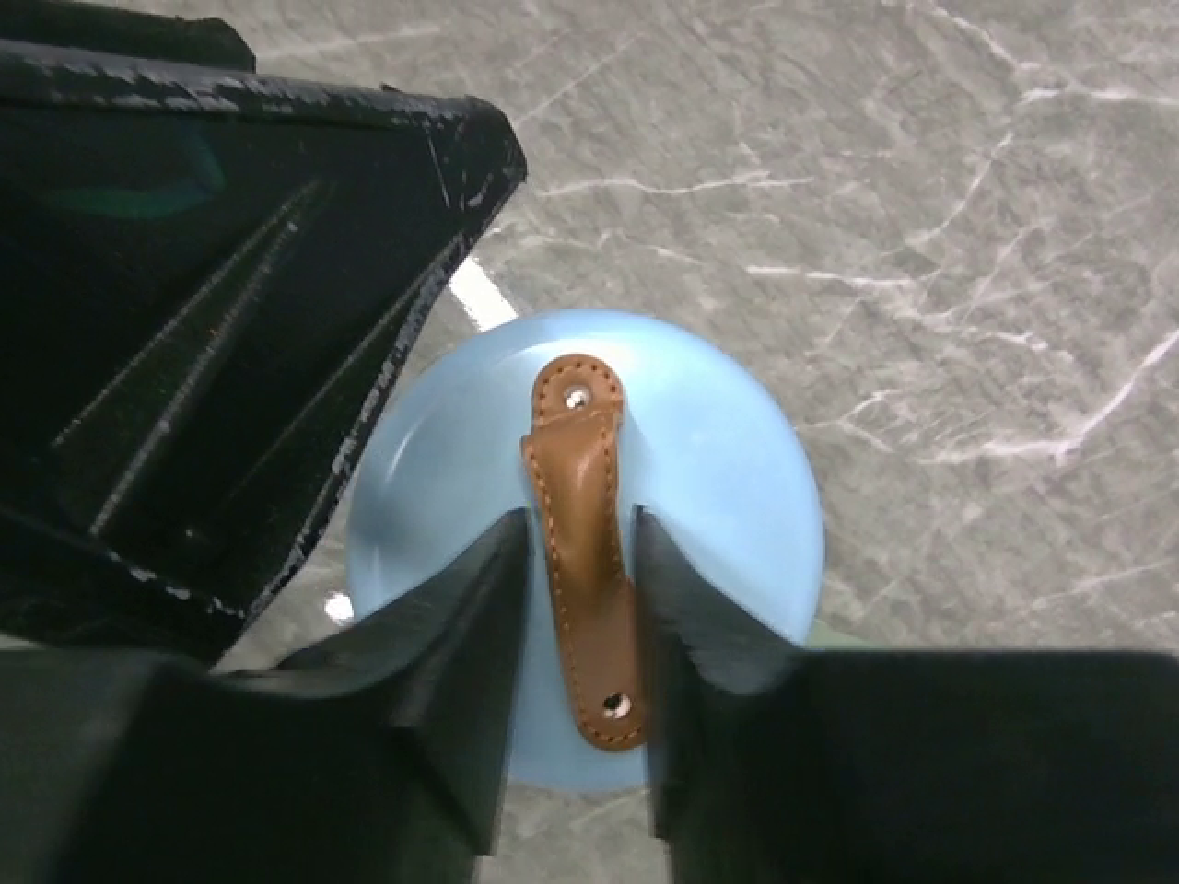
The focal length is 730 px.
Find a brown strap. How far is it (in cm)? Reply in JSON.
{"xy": [571, 446], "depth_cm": 13.7}
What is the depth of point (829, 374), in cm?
34.2
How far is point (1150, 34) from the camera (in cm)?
37.9
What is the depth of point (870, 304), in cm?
34.8
